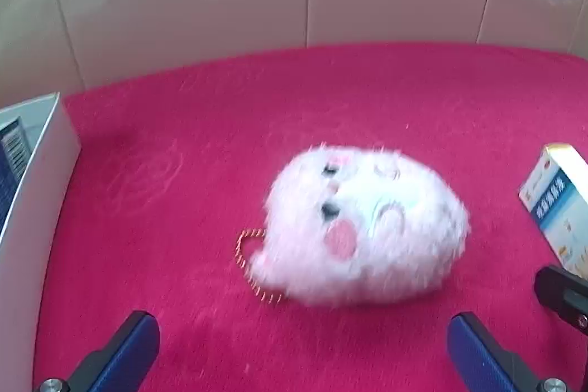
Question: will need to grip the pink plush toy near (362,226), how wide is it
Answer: 67 mm

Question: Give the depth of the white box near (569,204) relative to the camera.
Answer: 128 mm

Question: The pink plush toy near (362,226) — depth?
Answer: 103 mm

